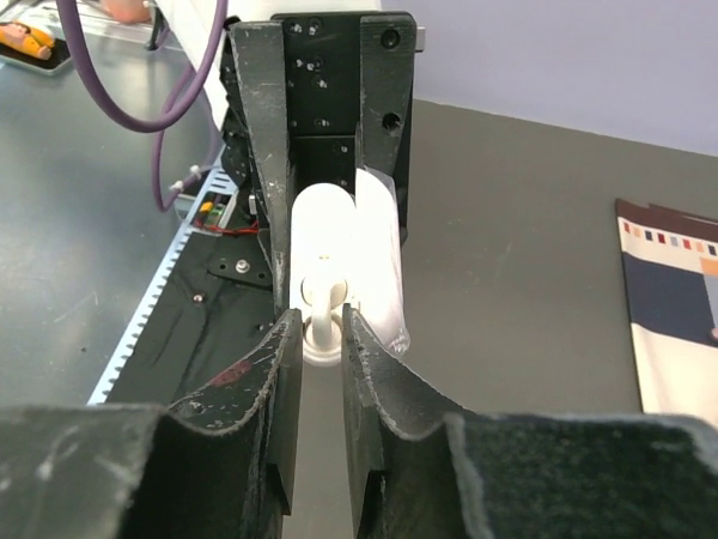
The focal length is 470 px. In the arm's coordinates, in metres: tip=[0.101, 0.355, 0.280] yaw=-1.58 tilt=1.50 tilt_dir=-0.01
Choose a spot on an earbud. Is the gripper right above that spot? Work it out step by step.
Earbud: pixel (324, 297)
Where the gripper would land: (321, 326)
Offset right in the image ≈ 0.001 m
Offset up in the image ≈ 0.009 m
Image right, in the arm's axes = (cos(yaw), sin(yaw)) = (cos(-1.58), sin(-1.58)) = (-0.009, -1.000)
Image up, in the arm's axes = (-sin(yaw), cos(yaw)) = (1.000, -0.009)
Move = offset right × image right + offset up × image up = 0.001 × (-0.009, -1.000) + 0.009 × (1.000, -0.009) = (0.009, -0.001) m
Target = tip + move = (0.101, 0.355) + (0.009, -0.001) = (0.110, 0.354) m
Distance to move = √(0.009² + (-0.001)²) = 0.009 m
Lined up (within 0.02 m)? 0.009 < 0.02, so yes
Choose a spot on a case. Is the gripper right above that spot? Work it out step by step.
Case: pixel (338, 226)
Where the gripper would land: (321, 326)
Offset right in the image ≈ 0.005 m
Offset up in the image ≈ 0.038 m
Image right, in the arm's axes = (cos(yaw), sin(yaw)) = (cos(-1.58), sin(-1.58)) = (-0.009, -1.000)
Image up, in the arm's axes = (-sin(yaw), cos(yaw)) = (1.000, -0.009)
Move = offset right × image right + offset up × image up = 0.005 × (-0.009, -1.000) + 0.038 × (1.000, -0.009) = (0.038, -0.005) m
Target = tip + move = (0.101, 0.355) + (0.038, -0.005) = (0.139, 0.350) m
Distance to move = √(0.038² + (-0.005)²) = 0.038 m
Lined up (within 0.02 m)? 0.038 ≥ 0.02, so no
